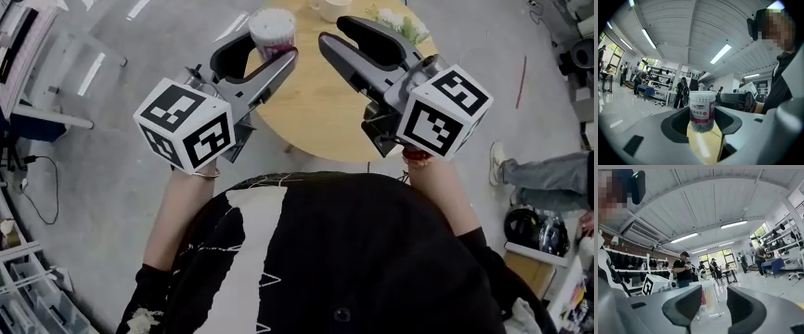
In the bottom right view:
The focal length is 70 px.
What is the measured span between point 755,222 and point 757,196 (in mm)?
1902

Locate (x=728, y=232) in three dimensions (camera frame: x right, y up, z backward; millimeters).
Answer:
(1658, 1170, -3802)

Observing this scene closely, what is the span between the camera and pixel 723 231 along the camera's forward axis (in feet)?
11.90

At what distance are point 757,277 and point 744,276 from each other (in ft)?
3.32

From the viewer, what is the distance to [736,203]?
1.81 meters

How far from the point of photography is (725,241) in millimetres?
4455

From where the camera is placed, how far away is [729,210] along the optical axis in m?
2.12

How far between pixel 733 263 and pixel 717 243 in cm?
182.3

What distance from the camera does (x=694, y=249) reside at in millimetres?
4823

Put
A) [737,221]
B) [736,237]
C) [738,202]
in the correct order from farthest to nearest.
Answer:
[736,237] → [737,221] → [738,202]

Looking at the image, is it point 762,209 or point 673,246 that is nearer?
point 762,209

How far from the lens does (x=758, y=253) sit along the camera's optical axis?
2.29 m

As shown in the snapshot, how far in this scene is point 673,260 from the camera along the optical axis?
4.40 m

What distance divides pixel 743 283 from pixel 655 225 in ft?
13.85

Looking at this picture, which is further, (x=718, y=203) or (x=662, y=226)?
(x=662, y=226)

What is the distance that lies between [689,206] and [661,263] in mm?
2385

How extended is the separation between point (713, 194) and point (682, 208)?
971mm

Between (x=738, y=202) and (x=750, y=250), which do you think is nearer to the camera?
(x=738, y=202)

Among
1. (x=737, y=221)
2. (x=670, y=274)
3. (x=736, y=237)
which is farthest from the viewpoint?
(x=736, y=237)

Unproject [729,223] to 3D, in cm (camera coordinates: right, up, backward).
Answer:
(110.3, 110.7, -237.4)

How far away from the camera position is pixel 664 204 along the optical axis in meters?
1.60

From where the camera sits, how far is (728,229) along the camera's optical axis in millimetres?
3455

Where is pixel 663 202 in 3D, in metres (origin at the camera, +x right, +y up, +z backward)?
(-1.032, 1.281, -1.520)
